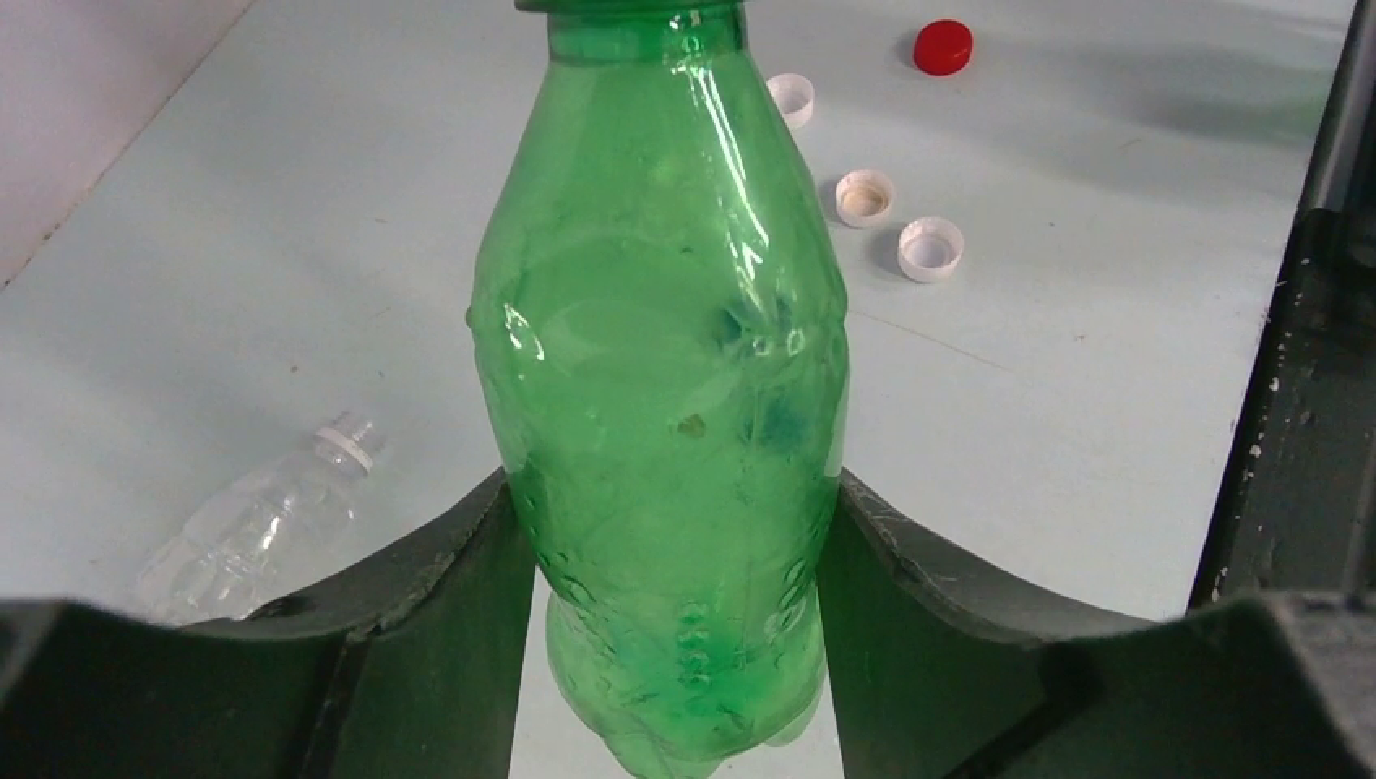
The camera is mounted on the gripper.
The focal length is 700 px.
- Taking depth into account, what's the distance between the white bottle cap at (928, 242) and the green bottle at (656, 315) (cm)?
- I'd say 31 centimetres.
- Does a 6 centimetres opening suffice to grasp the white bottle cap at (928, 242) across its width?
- Yep
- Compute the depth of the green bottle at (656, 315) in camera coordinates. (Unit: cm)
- Depth: 9 centimetres.
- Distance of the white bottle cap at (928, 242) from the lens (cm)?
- Maybe 36 centimetres.
